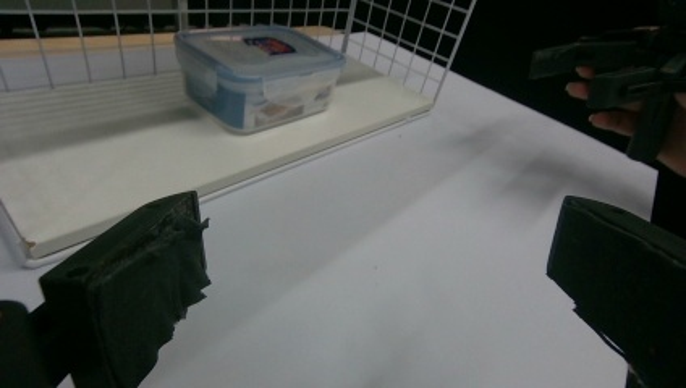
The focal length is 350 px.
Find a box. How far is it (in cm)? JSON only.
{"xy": [261, 71], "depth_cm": 24.9}
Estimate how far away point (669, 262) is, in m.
0.062
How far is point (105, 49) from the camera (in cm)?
33.9
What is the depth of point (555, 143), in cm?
44.3
